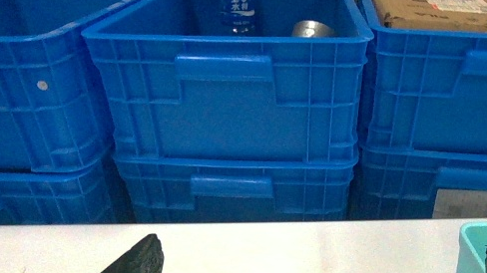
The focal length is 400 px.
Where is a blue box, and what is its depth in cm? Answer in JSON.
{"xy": [197, 91], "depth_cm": 45.6}
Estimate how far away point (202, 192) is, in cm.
51.1
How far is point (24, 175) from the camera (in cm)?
48.2
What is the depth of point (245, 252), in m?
0.445
